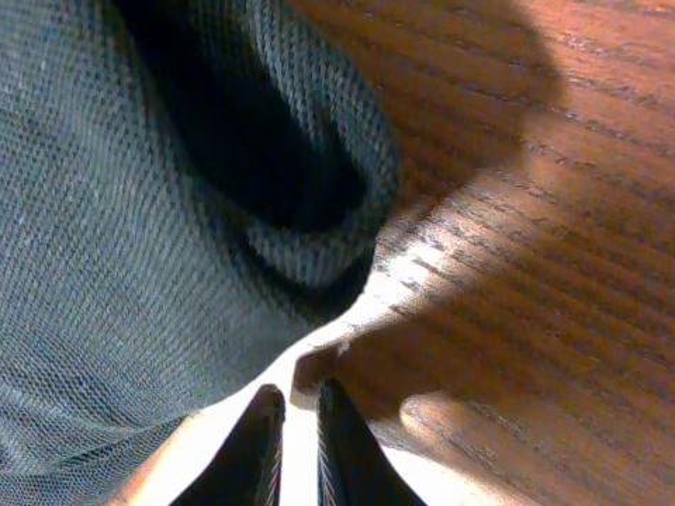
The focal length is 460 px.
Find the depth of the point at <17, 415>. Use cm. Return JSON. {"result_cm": 10.4}
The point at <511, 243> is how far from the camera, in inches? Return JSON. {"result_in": 3.0}
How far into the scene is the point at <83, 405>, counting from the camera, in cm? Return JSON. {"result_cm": 9.8}
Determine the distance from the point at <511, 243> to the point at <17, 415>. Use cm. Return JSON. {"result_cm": 11.6}
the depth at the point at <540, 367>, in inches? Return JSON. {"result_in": 3.1}
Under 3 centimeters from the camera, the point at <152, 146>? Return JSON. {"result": false}
